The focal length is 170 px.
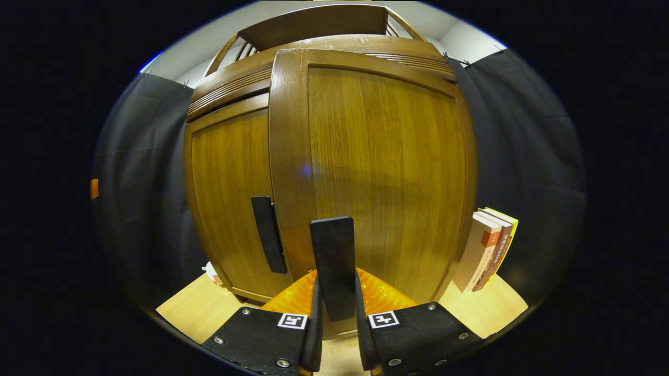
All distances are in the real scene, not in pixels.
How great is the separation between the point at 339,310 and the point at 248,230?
8.86 inches

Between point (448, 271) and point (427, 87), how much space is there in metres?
0.351

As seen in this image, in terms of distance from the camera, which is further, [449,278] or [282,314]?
[449,278]

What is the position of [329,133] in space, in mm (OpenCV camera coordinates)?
(-7, -66, 157)

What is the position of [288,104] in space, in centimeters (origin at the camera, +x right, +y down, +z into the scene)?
(-4.5, -9.5, 13.6)

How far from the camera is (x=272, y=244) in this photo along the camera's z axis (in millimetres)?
232

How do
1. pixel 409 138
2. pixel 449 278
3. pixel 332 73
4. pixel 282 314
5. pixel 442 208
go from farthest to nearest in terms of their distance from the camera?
1. pixel 449 278
2. pixel 442 208
3. pixel 409 138
4. pixel 332 73
5. pixel 282 314

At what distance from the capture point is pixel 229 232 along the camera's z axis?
274mm

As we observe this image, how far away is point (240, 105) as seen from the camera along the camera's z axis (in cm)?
21.8

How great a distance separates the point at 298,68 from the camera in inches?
5.19

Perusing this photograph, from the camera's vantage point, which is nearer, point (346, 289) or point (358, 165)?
point (346, 289)

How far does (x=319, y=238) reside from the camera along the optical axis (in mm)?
113

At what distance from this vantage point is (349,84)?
0.486 ft

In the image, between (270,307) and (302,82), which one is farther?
(302,82)

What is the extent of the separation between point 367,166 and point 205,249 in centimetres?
42.2

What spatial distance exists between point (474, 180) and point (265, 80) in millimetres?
392

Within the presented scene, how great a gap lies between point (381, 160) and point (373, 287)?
139 millimetres

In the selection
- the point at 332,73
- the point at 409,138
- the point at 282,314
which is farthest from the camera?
the point at 409,138

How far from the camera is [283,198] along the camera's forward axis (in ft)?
0.505

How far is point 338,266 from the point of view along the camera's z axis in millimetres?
118

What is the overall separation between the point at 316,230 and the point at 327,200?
5.9 centimetres

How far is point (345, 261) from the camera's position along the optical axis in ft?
0.390

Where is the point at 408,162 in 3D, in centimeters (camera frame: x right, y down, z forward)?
(8.5, -3.9, 18.1)
